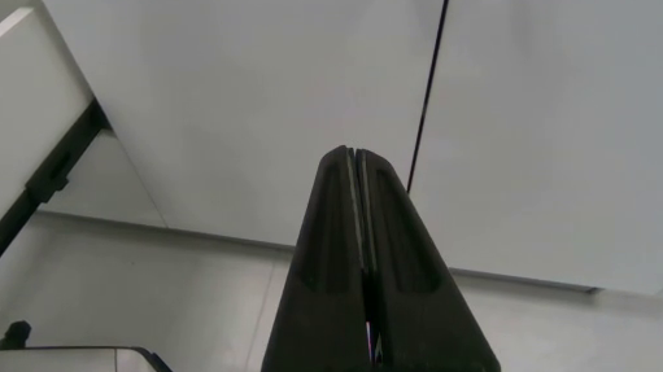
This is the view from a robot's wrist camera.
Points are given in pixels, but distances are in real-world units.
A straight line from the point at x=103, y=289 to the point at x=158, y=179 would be 27.9 cm long.
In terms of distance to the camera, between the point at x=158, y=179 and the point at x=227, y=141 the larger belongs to the point at x=158, y=179.
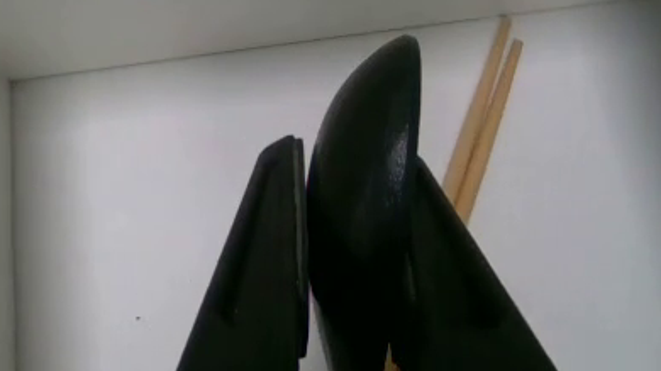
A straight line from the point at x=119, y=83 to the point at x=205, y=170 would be 5.2 cm long.
